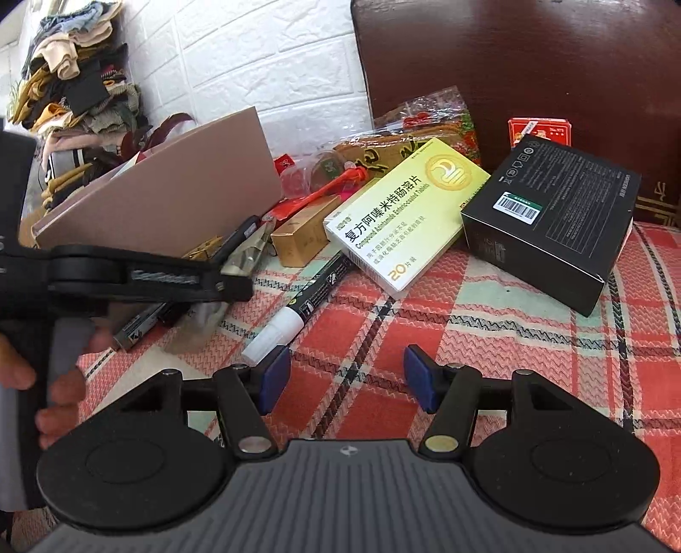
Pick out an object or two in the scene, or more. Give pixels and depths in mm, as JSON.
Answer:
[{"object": "tablecloth", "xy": [467, 340], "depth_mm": 164}, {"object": "cardboard box", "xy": [170, 200], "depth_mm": 241}, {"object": "black box", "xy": [554, 226], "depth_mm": 154}, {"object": "medicine box", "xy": [409, 216], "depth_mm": 206}, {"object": "white-capped marker", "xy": [307, 306], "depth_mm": 200}]

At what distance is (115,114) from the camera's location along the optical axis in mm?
431

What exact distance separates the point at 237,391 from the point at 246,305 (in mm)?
161

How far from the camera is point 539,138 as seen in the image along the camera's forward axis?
19.2 centimetres

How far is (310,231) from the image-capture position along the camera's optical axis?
26.0 cm

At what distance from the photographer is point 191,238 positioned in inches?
10.51

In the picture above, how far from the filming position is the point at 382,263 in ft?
0.64

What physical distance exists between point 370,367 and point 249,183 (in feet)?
0.80

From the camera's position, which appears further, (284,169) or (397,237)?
(284,169)

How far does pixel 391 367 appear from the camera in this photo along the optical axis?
0.532ft

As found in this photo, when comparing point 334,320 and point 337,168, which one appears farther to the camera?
point 337,168

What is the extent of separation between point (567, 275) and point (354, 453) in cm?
15.7

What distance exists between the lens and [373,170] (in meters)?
0.34

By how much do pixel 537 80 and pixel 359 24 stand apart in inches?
7.45

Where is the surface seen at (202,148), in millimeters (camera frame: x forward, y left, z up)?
(259, 138, 119)

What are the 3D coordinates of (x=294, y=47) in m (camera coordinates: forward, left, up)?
(0.319, 0.069, 0.284)

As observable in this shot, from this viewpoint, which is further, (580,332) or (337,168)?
(337,168)

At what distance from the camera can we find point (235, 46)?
0.34m
